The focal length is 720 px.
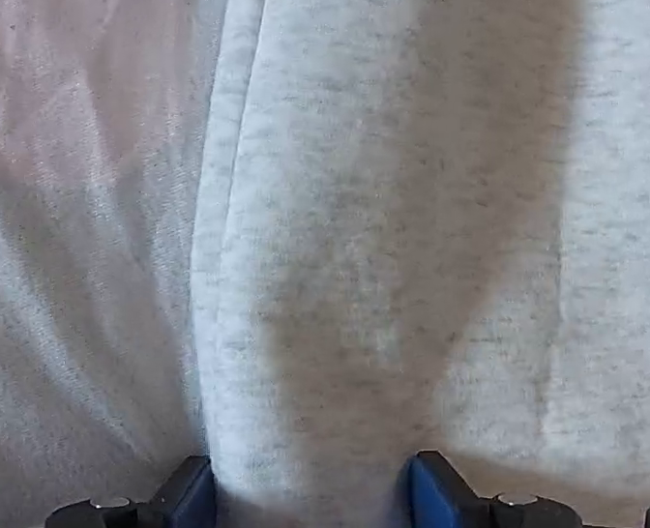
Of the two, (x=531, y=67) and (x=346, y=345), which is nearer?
(x=346, y=345)

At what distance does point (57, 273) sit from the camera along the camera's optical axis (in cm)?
15.0

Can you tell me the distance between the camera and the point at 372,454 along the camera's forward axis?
0.142m

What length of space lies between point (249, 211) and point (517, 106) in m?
0.071

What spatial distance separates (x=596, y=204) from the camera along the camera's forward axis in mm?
168

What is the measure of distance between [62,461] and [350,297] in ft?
0.232

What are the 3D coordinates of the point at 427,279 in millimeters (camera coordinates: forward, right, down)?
(150, 21, 3)

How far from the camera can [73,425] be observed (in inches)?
5.71

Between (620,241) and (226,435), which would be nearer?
(226,435)

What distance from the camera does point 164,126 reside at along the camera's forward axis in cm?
16.2

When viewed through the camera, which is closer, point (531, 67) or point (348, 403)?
point (348, 403)

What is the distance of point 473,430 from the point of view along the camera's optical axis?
0.151m

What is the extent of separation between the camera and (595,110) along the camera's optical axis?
172mm

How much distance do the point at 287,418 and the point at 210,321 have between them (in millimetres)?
24

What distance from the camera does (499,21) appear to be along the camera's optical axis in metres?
0.166

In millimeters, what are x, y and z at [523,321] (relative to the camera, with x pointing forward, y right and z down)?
(160, 45, 13)

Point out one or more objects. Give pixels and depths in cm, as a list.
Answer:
- grey sweatshirt [508,137]: 16.3 cm

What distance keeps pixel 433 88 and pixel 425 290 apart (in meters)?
0.044
